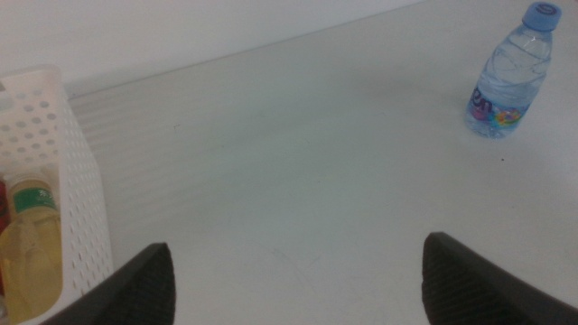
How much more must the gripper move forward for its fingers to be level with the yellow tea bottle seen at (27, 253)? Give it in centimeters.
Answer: 20.0 cm
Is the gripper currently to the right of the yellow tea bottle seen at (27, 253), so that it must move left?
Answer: Yes
